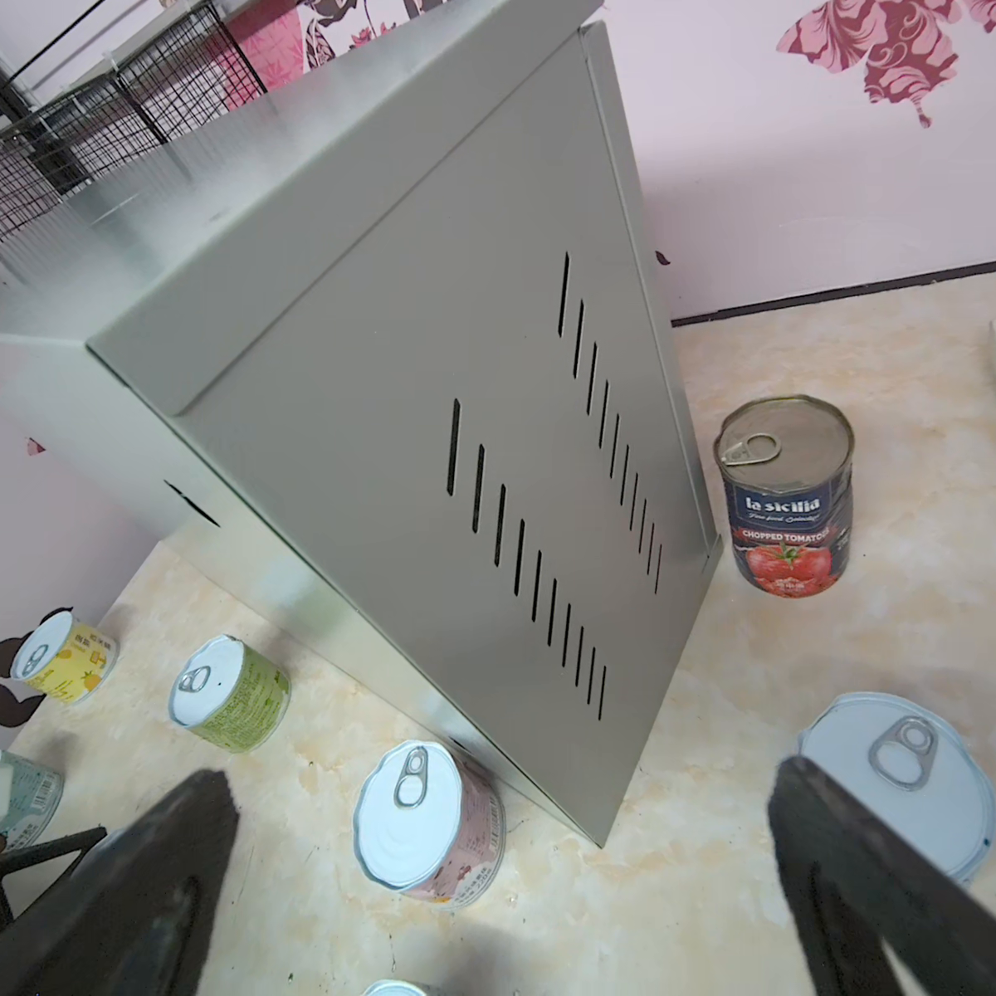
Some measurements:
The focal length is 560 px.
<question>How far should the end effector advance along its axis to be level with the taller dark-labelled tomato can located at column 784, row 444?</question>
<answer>0.235 m</answer>
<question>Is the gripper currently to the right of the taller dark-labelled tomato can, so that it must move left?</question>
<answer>nope</answer>
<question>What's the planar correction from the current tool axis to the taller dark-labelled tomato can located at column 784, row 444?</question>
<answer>right 0.171 m and down 0.046 m</answer>
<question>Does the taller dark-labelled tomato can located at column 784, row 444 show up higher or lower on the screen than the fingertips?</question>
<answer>higher</answer>
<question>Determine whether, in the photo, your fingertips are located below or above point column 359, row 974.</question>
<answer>above</answer>
